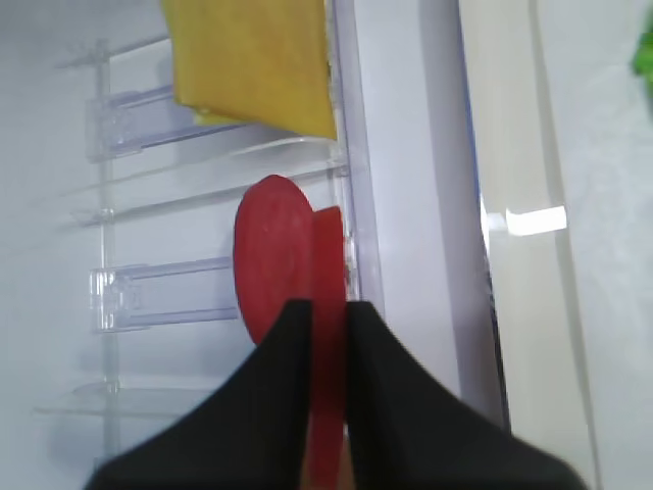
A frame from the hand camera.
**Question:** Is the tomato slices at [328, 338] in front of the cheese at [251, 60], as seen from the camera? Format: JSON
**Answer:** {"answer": true}

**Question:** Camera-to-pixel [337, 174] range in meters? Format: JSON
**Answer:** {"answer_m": 0.263}

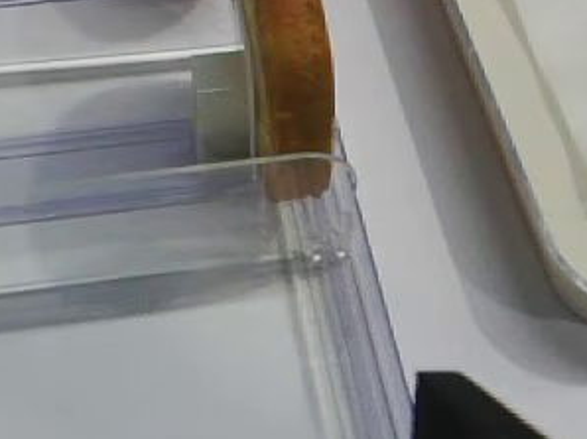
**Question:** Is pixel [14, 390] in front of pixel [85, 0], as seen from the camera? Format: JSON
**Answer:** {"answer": true}

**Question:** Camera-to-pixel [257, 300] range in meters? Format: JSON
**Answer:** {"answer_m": 0.318}

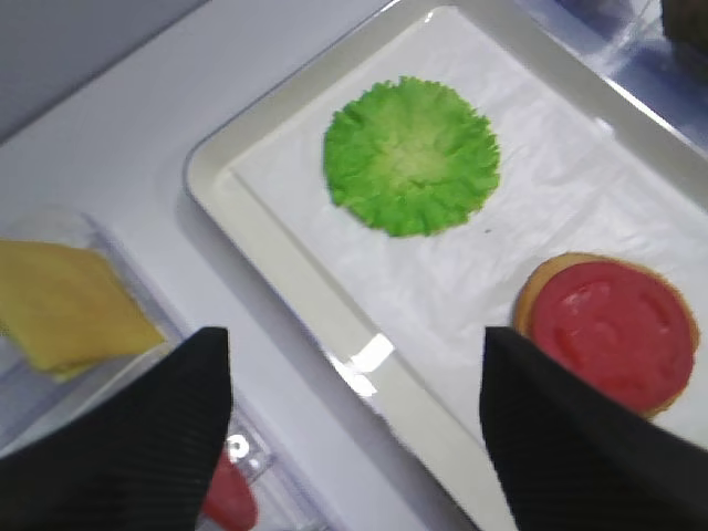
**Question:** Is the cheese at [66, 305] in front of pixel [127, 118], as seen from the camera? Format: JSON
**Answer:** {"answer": true}

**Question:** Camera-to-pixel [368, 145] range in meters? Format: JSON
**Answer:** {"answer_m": 0.359}

